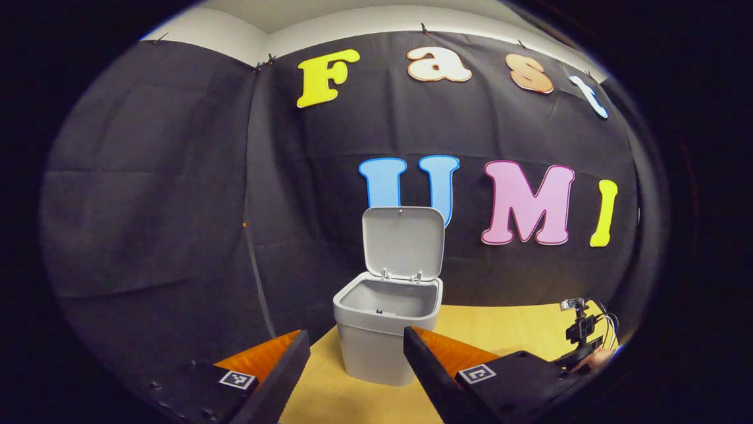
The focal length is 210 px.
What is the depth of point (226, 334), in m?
0.625
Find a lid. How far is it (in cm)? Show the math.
Pixel: (401, 229)
Edge pixels: (363, 243), (443, 243)
Size in the image = 443 - 363 = 80 px
Physical size ≈ 19.7 cm
Distance = focal length × physical size / size in the image = 210 × 19.7 / 80 = 51.7 cm
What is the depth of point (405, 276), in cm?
50.7
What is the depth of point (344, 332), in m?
0.368
